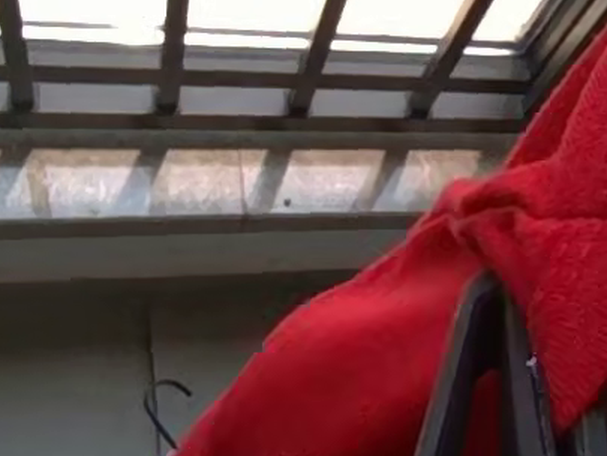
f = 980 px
Query: how far is it point 140,440 to point 352,188
[A] 41.9 cm
[B] 26.7 cm
[C] 65.6 cm
Result: [A]
Query: If I drew a straight line from point 221,164 to point 32,303, how long would it be?
[A] 78.4 cm
[B] 117.5 cm
[C] 52.3 cm
[D] 34.9 cm
Result: [D]
Query: How far into the scene is point 110,366, counting from the camera?
[A] 253.3 cm
[B] 177.9 cm
[C] 87.7 cm
[D] 124.9 cm
Result: [D]
Query: Can you tell how far point 388,122 is from the camera?
[A] 107.5 cm
[B] 73.8 cm
Result: [A]
Query: Find the distance between point 110,366 and point 388,122.
[A] 30.8 cm
[B] 111.0 cm
[C] 72.4 cm
[D] 47.2 cm
Result: [D]
Query: Checking: how far is point 140,440 from my camera right now?
[A] 266.2 cm
[B] 122.5 cm
Result: [B]
Query: Distance from camera to point 32,303 minus distance to point 221,164: what is it?
[A] 18.8 cm
[B] 50.3 cm
[C] 30.7 cm
Result: [A]
